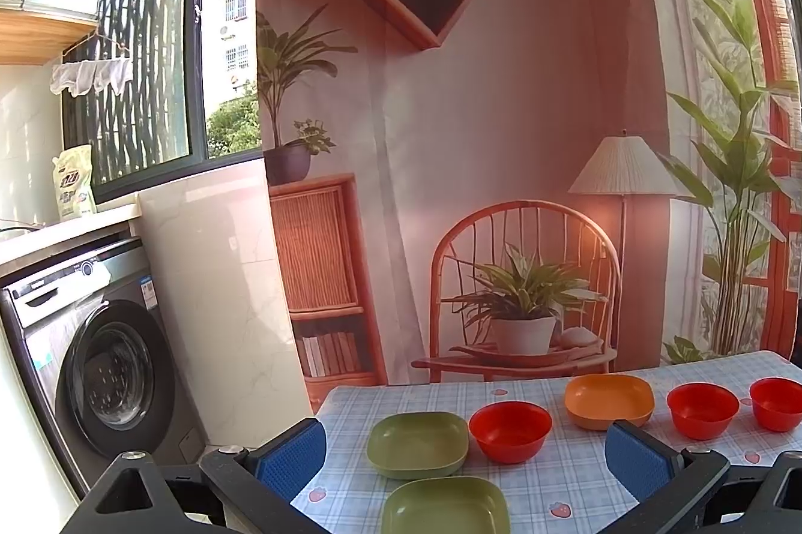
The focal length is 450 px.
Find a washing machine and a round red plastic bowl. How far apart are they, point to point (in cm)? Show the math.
Washing machine: at (80, 315), depth ≈ 89.6 cm
Round red plastic bowl: at (510, 432), depth ≈ 65.9 cm
Offset across the image ≈ 113.3 cm
Depth offset = 89.6 − 65.9 = 23.7 cm
Straight-line distance = √(offset across the image² + depth offset²) = √(113.3² + 23.7²) = 115.8 cm
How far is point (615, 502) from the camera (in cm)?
50.7
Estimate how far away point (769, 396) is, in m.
0.615
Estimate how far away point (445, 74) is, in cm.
79.2
